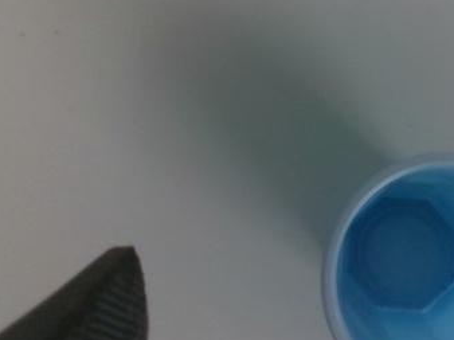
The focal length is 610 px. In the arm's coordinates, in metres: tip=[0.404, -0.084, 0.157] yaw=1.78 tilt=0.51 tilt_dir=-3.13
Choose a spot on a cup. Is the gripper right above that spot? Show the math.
Cup: pixel (437, 262)
Where the gripper would land: (295, 249)
Error right in the image ≈ 0.058 m
Error up in the image ≈ -0.008 m
Image right, in the arm's axes = (cos(yaw), sin(yaw)) = (cos(1.78), sin(1.78)) = (-0.208, 0.978)
Image up, in the arm's axes = (-sin(yaw), cos(yaw)) = (-0.978, -0.208)
Move = error right × image right + error up × image up = 0.058 × (-0.208, 0.978) + (-0.008) × (-0.978, -0.208) = (-0.004, 0.058) m
New position = tip + move = (0.404, -0.084) + (-0.004, 0.058) = (0.400, -0.026) m
Length of the move = √((-0.004)² + 0.058²) = 0.058 m
Lined up (within 0.02 m)? 0.058 ≥ 0.02, so no
